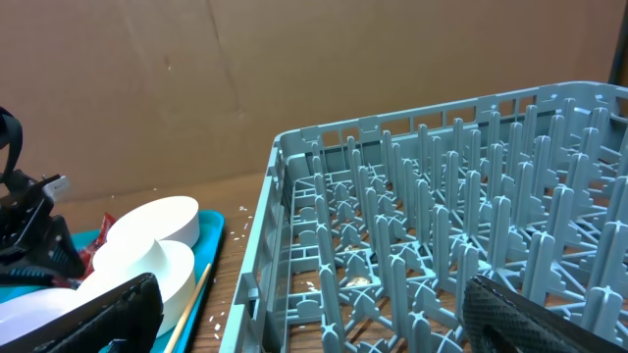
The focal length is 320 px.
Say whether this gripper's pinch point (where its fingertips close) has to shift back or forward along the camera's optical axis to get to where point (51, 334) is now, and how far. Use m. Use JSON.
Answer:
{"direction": "back", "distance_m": 0.035}

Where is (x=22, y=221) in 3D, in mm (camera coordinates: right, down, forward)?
(-299, 48, 327)

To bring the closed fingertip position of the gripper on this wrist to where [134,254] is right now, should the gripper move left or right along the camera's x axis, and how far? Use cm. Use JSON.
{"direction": "left", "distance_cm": 16.8}

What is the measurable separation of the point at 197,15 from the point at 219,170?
0.282 meters

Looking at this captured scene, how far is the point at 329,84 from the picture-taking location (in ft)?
1.858

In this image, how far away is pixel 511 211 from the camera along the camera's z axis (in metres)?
0.361

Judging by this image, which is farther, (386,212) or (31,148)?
(31,148)

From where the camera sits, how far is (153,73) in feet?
1.843

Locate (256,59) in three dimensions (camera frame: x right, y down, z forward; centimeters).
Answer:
(-9.4, -20.0, 54.9)

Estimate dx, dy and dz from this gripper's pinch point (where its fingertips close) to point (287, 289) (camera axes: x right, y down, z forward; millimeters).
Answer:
(-23, 82, 229)

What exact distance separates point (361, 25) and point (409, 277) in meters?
0.404

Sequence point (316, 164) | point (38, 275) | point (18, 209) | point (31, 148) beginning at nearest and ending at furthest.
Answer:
point (18, 209) → point (38, 275) → point (316, 164) → point (31, 148)

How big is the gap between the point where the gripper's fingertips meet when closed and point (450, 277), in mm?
263

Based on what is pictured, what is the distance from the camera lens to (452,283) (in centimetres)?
30.1

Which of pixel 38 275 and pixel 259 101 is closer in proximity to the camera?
pixel 38 275

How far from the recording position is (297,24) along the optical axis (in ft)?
1.718

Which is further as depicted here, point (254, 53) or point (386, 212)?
point (254, 53)

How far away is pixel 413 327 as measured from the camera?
0.754 ft

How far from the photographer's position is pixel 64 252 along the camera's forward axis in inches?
14.26

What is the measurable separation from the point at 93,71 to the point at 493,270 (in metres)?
0.677

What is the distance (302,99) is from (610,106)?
454mm

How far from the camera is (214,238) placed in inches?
17.31

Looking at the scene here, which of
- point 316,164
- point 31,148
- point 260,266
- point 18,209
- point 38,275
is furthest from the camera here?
point 31,148

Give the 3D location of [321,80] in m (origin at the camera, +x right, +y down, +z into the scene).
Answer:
(0.018, -0.167, 0.564)

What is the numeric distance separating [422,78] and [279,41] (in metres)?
0.257

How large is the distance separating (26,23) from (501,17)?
0.788 meters

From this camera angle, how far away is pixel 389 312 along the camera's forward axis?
29.7 centimetres
